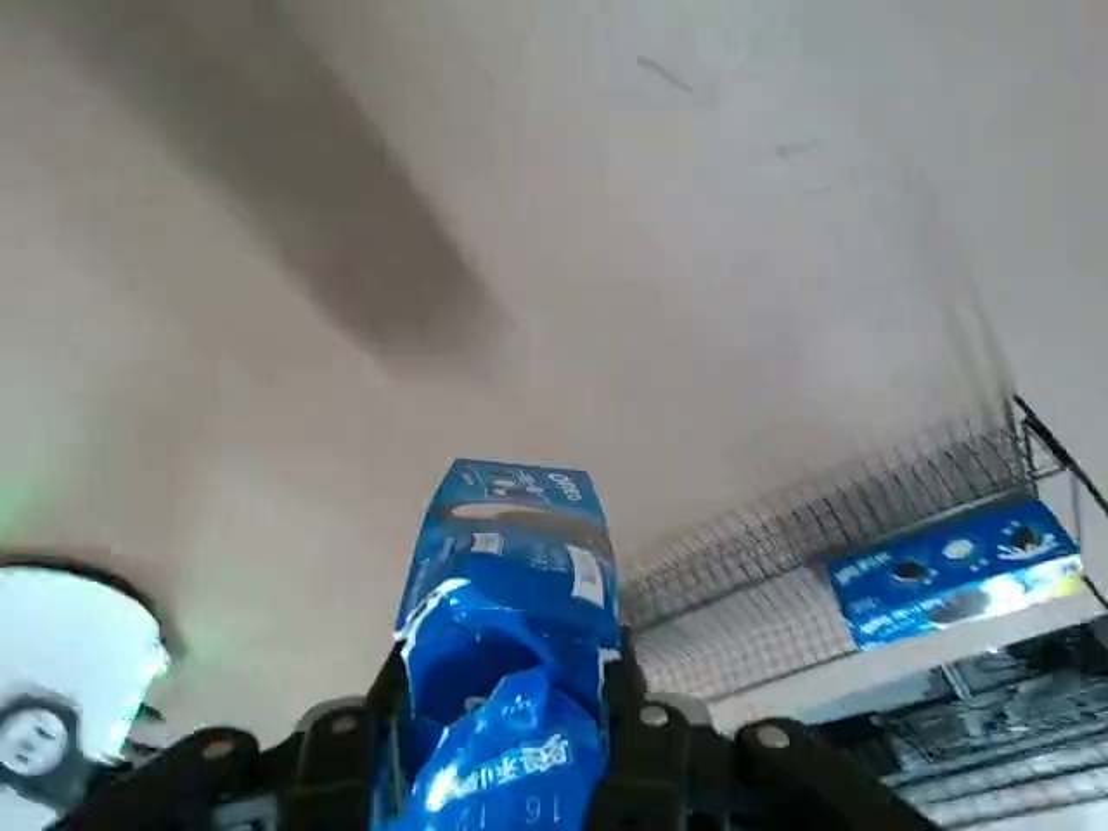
Input: How wide should I open the fingers to get around the blue cookie pack at 991,563? In centimetres, please.
Output: 7.6
Input: Report the depth value at the blue cookie pack at 991,563. In centimetres, please.
Output: 51.0
